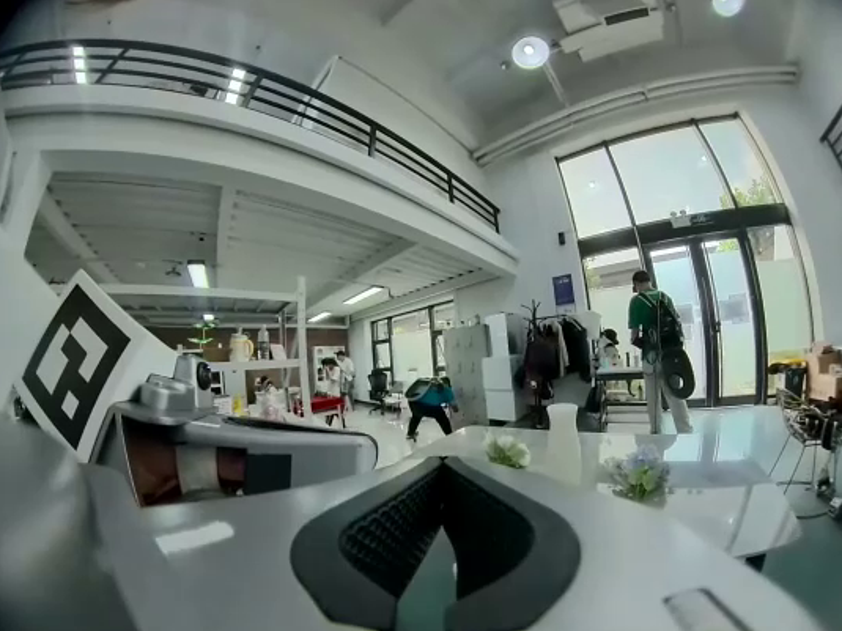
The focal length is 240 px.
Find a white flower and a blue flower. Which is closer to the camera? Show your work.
White flower: at (505, 453), depth ≈ 70.5 cm
Blue flower: at (639, 474), depth ≈ 44.8 cm
Comparison: 44.8 < 70.5
Closer: blue flower
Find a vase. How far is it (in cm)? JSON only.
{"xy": [562, 433], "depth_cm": 54.6}
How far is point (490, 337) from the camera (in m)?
3.836
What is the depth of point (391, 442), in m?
3.566
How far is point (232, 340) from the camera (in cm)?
112.1
